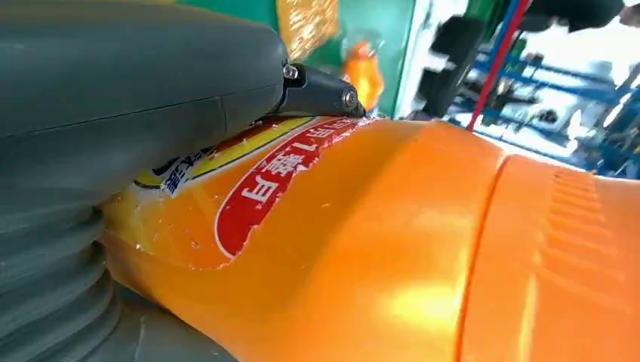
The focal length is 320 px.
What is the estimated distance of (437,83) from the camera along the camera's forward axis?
2.851 ft

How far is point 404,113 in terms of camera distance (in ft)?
2.937

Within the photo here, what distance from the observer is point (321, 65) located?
0.474m

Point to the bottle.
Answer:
(377, 250)
